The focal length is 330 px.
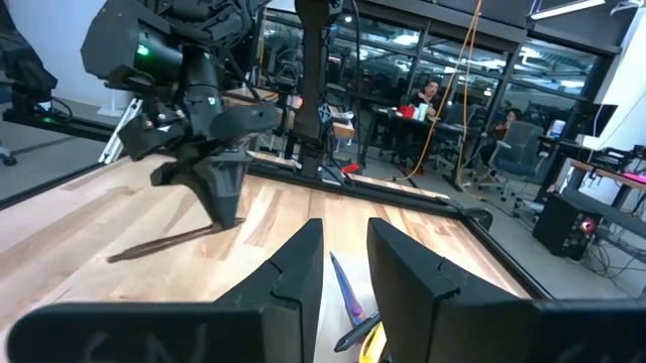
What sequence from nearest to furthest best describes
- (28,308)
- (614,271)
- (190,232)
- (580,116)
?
(28,308)
(190,232)
(614,271)
(580,116)

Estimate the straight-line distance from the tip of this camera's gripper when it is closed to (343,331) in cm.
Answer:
27.0

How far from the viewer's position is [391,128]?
13.639 feet

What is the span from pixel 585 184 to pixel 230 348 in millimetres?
4149

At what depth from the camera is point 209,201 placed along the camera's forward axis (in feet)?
1.15

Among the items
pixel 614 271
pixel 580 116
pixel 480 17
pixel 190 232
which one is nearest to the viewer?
pixel 190 232

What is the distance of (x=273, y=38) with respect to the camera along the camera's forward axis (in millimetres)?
3480

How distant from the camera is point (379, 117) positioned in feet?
13.61

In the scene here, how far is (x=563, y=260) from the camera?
279.5 centimetres

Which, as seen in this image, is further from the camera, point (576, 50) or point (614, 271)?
point (576, 50)

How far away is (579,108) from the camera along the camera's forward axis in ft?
11.16

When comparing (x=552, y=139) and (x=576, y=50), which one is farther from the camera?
(x=576, y=50)

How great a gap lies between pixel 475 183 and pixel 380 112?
1.58 m

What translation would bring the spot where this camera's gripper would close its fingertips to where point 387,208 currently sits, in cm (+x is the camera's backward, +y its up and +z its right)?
(-60.7, -4.5, 13.3)

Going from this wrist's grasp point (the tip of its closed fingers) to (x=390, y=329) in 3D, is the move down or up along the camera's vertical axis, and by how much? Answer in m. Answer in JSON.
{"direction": "down", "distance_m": 0.020}

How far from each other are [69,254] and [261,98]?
1.56 m

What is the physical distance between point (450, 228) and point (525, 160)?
11.992 feet

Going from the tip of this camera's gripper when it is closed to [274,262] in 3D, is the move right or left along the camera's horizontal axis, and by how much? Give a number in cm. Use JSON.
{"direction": "left", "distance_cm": 2.1}

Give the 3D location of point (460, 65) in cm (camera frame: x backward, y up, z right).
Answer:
(-406.5, 141.5, 173.4)

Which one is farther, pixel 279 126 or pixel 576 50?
pixel 576 50

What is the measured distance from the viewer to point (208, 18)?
33.9cm

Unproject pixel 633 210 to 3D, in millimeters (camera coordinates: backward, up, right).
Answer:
(-2905, -280, 2784)

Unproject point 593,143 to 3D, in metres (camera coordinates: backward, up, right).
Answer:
(-3.286, 0.355, 2.746)

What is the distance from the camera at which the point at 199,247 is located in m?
0.42

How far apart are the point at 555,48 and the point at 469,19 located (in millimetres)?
1235

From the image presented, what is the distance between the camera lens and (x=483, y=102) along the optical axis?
419.3cm

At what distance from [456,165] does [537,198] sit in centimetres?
97.3
